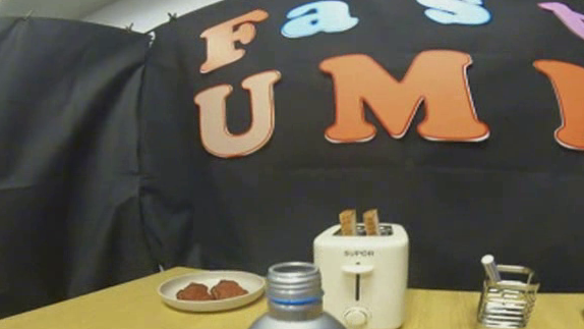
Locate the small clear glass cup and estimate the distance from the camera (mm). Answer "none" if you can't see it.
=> none
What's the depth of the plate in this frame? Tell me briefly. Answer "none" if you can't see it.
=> Around 605 millimeters.
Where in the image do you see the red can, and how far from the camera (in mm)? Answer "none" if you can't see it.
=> none
